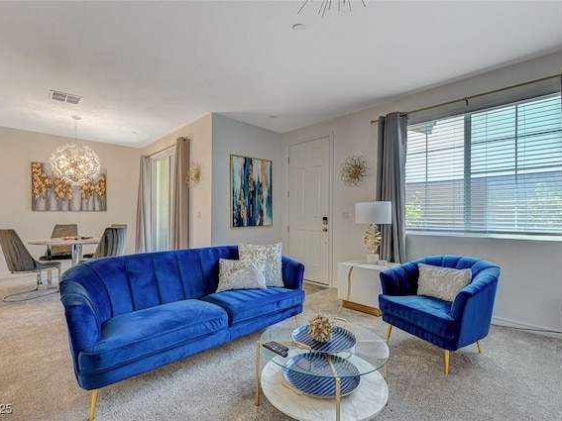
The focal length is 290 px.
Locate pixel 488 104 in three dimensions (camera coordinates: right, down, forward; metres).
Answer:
(2.29, -1.18, 3.28)

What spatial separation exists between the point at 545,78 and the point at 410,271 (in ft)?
7.48

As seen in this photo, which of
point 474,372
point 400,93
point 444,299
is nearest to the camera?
point 474,372

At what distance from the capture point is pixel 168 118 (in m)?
4.66

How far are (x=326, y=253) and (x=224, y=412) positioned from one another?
129 inches

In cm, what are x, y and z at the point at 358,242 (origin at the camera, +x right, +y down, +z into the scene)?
(116, 48, 440)

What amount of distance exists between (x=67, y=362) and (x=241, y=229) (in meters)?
2.86

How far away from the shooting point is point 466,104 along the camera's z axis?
11.2ft

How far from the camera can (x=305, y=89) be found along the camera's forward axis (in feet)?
11.8

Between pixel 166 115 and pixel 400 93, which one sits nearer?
pixel 400 93

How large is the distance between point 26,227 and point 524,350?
7.51 metres

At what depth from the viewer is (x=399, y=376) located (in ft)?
7.09

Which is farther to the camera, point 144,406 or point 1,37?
point 1,37

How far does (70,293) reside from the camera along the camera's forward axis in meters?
1.84

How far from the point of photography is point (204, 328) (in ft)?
7.27

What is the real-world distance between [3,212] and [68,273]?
4536mm

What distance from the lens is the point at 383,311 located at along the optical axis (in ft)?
8.82

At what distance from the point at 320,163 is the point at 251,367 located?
3.44 m

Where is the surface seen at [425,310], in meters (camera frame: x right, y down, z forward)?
(1.16, 0.80, 2.36)

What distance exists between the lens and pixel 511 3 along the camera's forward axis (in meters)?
2.18

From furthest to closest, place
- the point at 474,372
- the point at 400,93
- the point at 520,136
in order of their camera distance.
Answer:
1. the point at 400,93
2. the point at 520,136
3. the point at 474,372

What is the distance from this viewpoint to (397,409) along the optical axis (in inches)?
70.9

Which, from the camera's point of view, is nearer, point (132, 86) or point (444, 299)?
point (444, 299)
